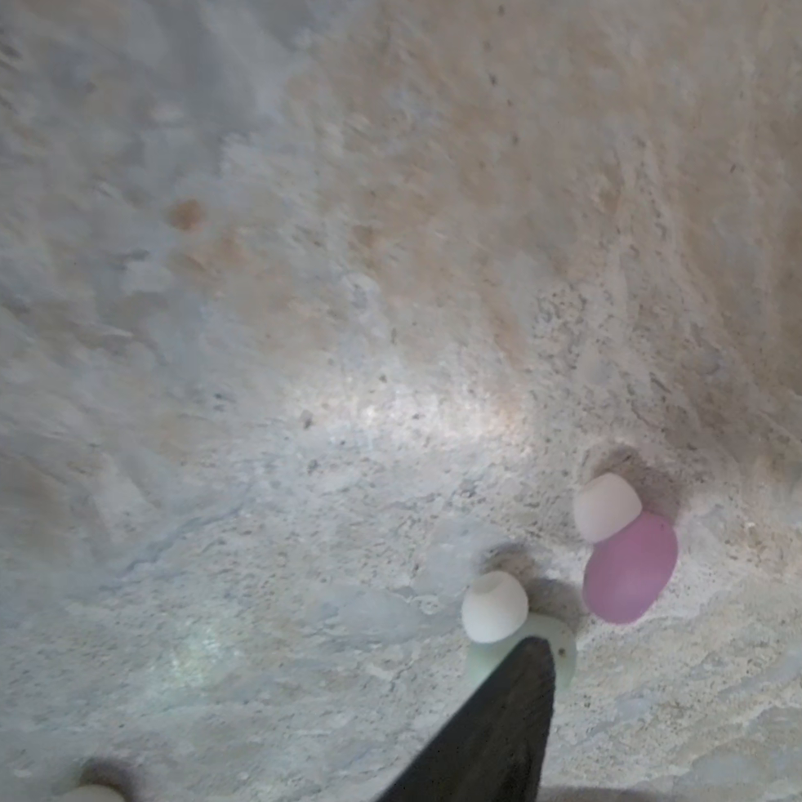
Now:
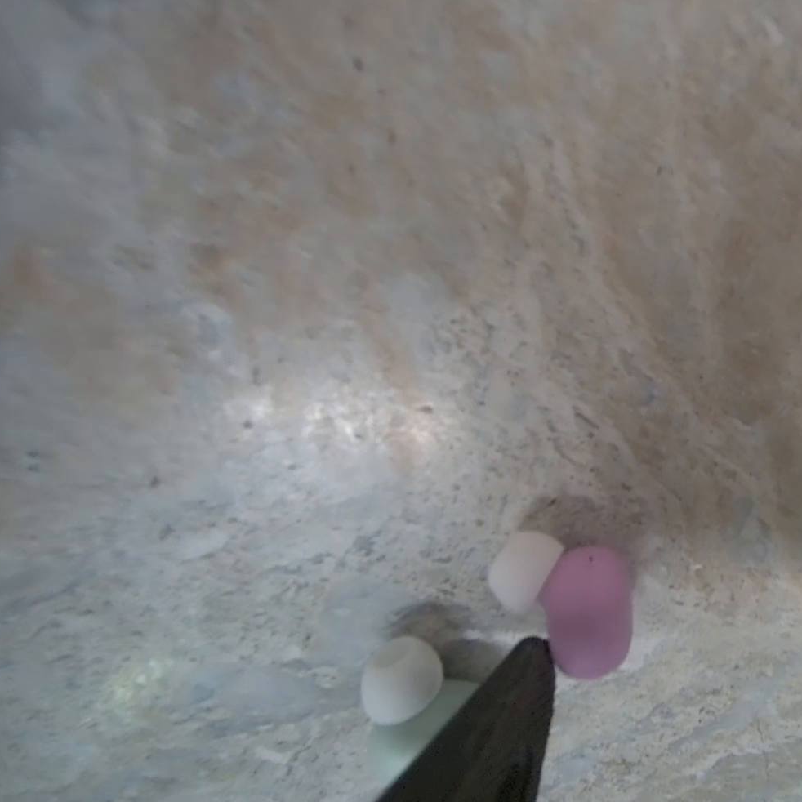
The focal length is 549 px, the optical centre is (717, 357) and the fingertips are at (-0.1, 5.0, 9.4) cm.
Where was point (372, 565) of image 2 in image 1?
[474, 506]
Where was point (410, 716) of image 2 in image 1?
[501, 638]
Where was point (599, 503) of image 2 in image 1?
[667, 460]
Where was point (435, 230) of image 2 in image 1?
[545, 217]
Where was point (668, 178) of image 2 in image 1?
[740, 174]
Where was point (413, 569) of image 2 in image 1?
[507, 512]
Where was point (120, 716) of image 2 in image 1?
[263, 626]
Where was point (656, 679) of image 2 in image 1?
[710, 628]
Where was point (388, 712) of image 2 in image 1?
[484, 633]
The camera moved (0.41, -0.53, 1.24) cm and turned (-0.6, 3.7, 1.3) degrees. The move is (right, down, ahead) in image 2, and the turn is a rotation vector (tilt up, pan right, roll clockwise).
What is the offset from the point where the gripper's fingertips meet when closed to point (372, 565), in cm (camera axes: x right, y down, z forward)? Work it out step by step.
In image 1: (474, 506)
Lens distortion: small
Corrected for the turn = (474, 506) rotated by (0.6, -3.7, -1.3) degrees = (435, 510)
Parallax in x = 435 - 372 = 63 px
Pixels from centre = 435 - 717 = -282 px
Depth = (focal length * move right - pixels from centre * move ahead) / parallax = (549 * 0.41 - (-282) * 1.24) / 63 = (225.09 - (-349.68)) / 63 = 574.77 / 63 = 9.1 cm
Right of the camera ~ -5.7 cm
Down from the camera ~ 3.2 cm
From the fingertips = (right, down, depth) - fingertips = (-5.7, 3.2, 9.1) - (-0.1, 5.0, 9.4) = (-5.6, -1.8, -0.3) cm
Between the fingers? no
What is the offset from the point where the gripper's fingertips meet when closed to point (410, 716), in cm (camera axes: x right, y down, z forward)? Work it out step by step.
In image 1: (501, 638)
Lens distortion: small
Corrected for the turn = (501, 638) rotated by (0.6, -3.7, -1.3) degrees = (467, 644)
Parallax in y = 644 - 716 = -72 px
Pixels from centre = 644 - 357 = 287 px
Depth = (focal length * move down - pixels from centre * move ahead) / parallax = (549 * (-0.53) - 287 * 1.24) / (-72) = (-290.97 - 355.88) / (-72) = -646.85 / (-72) = 9.0 cm
Right of the camera ~ -5.0 cm
Down from the camera ~ 5.5 cm
From the fingertips = (right, down, depth) - fingertips = (-5.0, 5.5, 9.0) - (-0.1, 5.0, 9.4) = (-4.9, 0.5, -0.4) cm
Between the fingers? maybe
